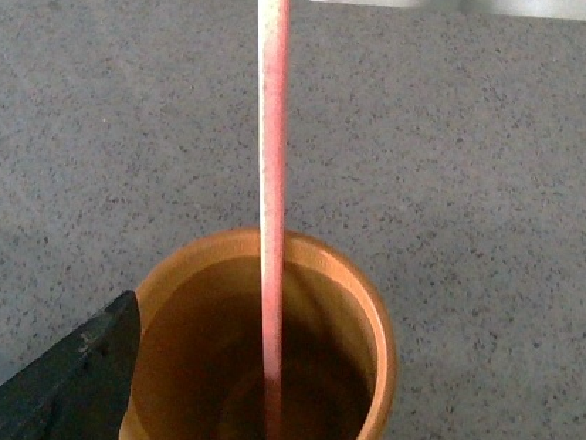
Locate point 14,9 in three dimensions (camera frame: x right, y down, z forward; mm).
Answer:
(-224, -170, 450)

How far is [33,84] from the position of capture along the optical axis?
0.403m

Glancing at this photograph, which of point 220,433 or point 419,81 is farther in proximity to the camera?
point 419,81

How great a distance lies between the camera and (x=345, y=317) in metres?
0.189

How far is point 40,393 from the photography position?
0.075m

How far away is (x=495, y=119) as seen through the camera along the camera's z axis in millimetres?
347

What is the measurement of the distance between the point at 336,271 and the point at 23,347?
0.689 feet

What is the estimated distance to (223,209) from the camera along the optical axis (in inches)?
13.08

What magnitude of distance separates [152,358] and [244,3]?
0.329 meters

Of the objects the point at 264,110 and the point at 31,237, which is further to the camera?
the point at 31,237

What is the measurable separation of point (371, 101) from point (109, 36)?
0.679 ft

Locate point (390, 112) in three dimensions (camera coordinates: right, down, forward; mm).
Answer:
(63, -69, 358)

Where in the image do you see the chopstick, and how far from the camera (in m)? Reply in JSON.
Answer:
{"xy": [273, 115], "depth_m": 0.145}

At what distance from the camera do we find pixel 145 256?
1.056 ft

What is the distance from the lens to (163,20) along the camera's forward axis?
425 millimetres

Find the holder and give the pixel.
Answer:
(263, 388)

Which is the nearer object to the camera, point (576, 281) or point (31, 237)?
point (576, 281)

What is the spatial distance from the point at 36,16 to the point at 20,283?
0.236m

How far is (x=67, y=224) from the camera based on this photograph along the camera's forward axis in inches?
13.32
